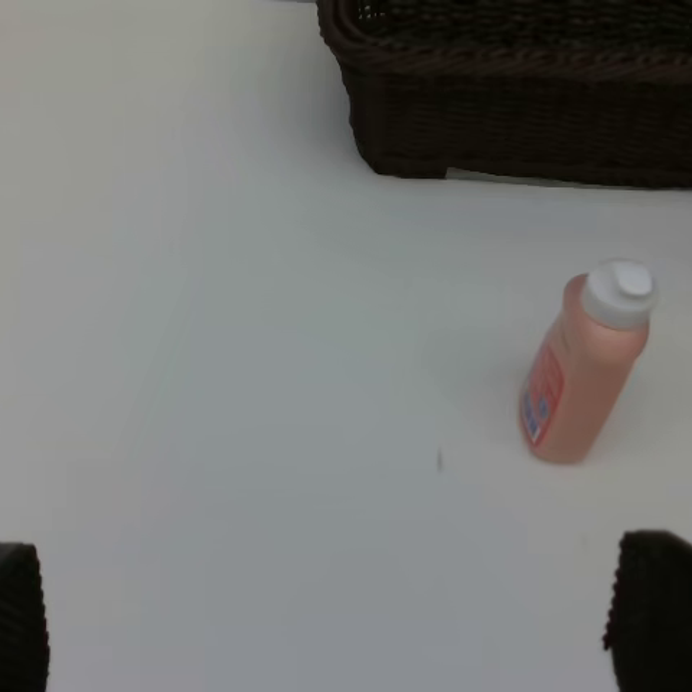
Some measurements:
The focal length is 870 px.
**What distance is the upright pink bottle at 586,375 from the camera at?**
The upright pink bottle at 586,375 lies at roughly 353 millimeters from the camera.

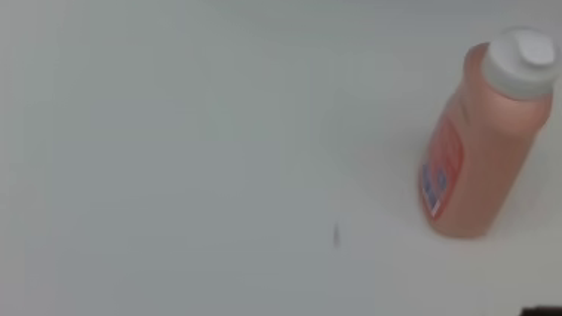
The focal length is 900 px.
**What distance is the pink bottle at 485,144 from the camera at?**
The pink bottle at 485,144 lies at roughly 352 millimeters from the camera.

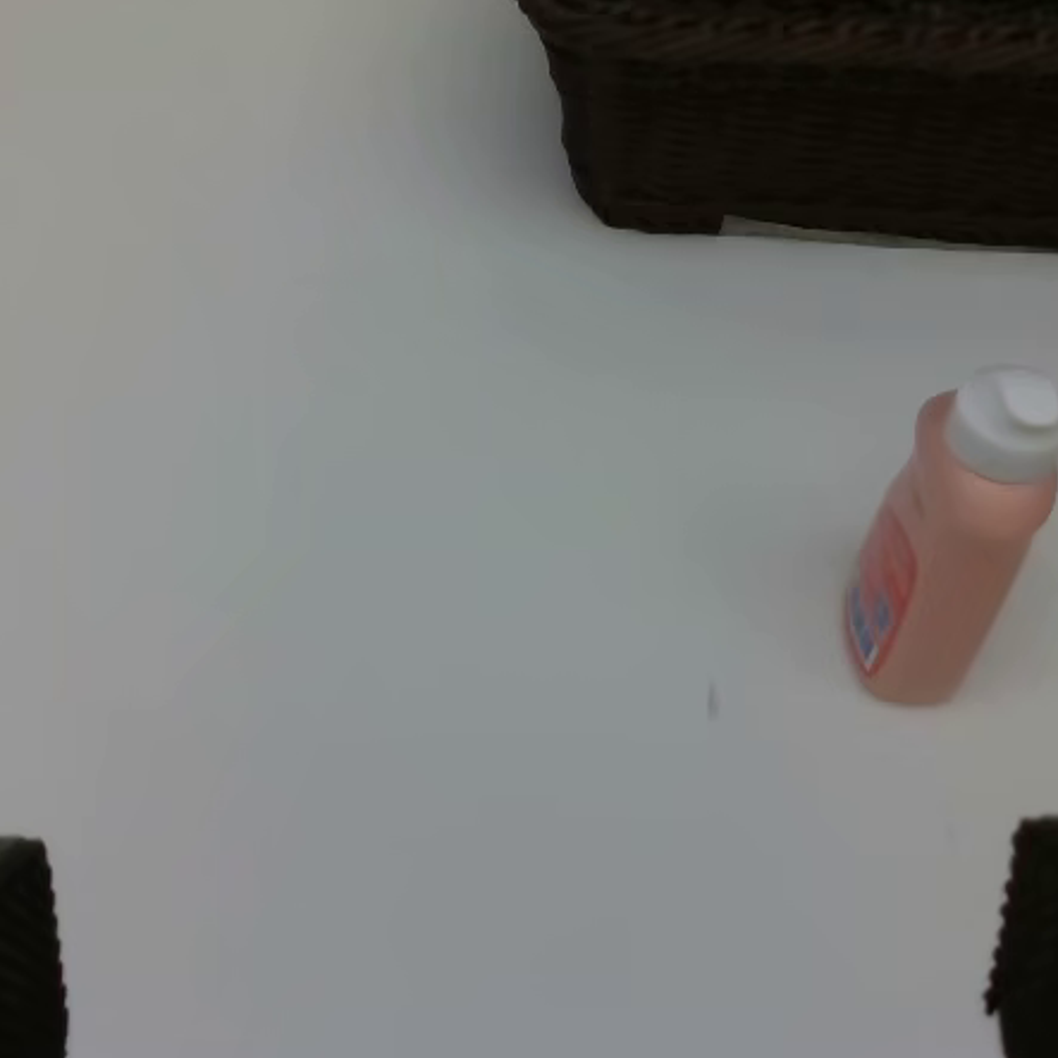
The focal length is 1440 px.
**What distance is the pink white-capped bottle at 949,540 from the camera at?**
The pink white-capped bottle at 949,540 lies at roughly 351 millimeters from the camera.

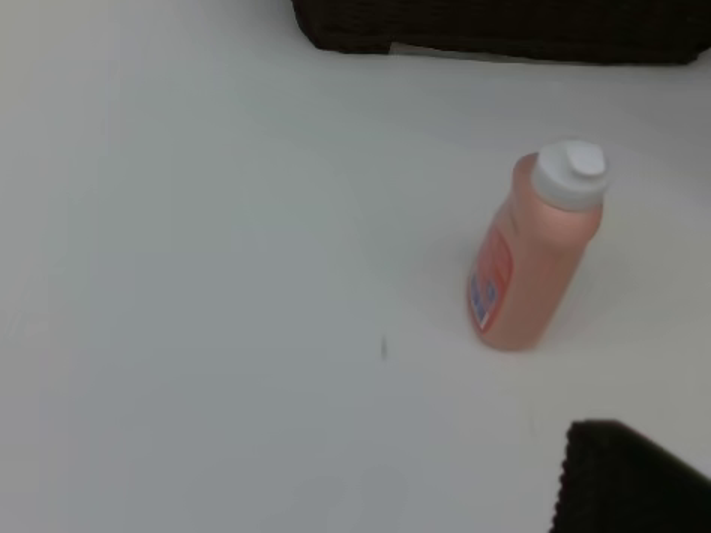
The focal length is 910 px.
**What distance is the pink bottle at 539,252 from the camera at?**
The pink bottle at 539,252 lies at roughly 350 millimeters from the camera.

